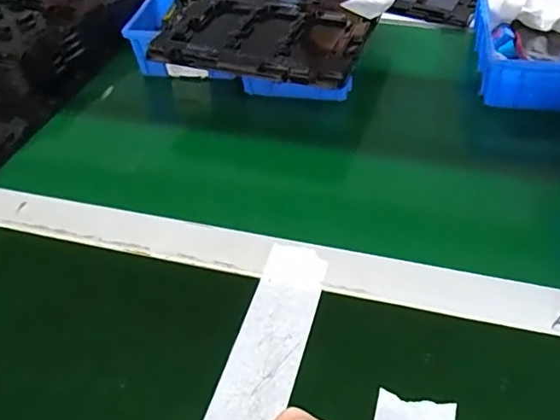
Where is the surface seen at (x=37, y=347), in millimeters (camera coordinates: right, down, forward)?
(-182, 103, 429)

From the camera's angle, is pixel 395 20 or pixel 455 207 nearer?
pixel 455 207

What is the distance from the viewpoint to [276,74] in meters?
0.519

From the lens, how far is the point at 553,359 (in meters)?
0.367

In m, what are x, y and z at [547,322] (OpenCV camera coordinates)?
(0.203, 0.085, 0.385)

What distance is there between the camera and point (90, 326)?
0.439 metres

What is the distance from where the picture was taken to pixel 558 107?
533 millimetres

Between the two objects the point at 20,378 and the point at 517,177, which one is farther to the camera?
the point at 517,177

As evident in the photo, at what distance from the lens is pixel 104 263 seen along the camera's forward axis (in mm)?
474

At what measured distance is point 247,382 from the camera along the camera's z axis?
0.385m

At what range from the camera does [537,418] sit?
1.128 feet

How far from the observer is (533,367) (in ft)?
1.198

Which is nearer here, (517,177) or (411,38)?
(517,177)

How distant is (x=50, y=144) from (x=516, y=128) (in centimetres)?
52.7

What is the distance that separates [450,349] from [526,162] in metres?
0.301

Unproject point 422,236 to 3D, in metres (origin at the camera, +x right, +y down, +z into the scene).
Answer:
(0.177, 0.032, 0.636)

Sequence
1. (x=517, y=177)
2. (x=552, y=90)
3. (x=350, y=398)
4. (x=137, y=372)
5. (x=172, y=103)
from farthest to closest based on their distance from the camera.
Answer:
(x=172, y=103) → (x=517, y=177) → (x=552, y=90) → (x=137, y=372) → (x=350, y=398)

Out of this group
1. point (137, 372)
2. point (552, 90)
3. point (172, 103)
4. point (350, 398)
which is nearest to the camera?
point (350, 398)

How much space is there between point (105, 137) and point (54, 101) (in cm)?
7.3

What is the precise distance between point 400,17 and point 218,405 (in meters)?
0.576

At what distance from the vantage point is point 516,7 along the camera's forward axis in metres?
0.585

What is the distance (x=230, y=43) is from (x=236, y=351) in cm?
34.2

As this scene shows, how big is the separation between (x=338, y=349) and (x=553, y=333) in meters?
0.160
